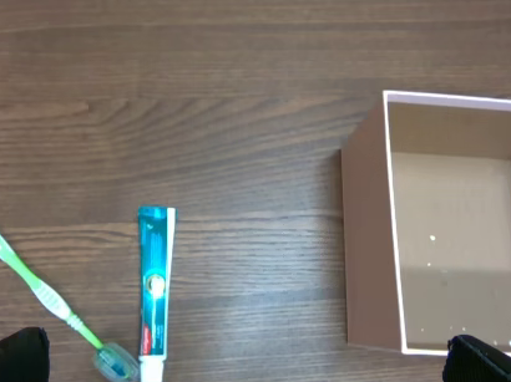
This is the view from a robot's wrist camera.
Prompt: How far from the tips of my gripper is the box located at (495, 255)? Round it.
Response: 37 centimetres away.

